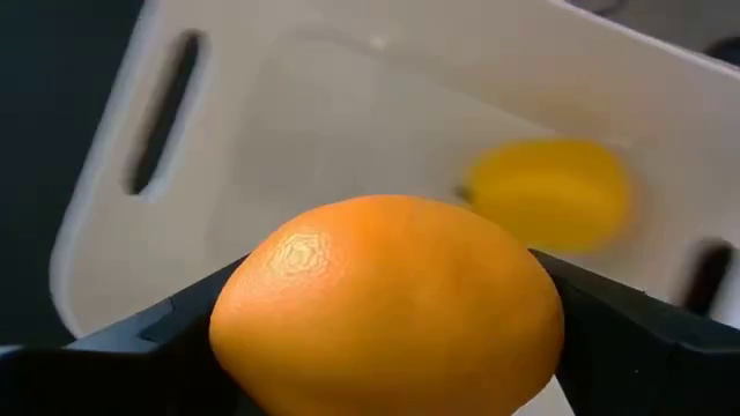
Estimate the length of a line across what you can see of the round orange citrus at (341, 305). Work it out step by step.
Real size ≈ 7.0 cm
Edges: (215, 305), (561, 305)
Size in pixels = 561 − 215 = 346 px
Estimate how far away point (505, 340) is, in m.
0.07
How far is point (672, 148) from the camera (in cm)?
14.8
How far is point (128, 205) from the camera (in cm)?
17.7
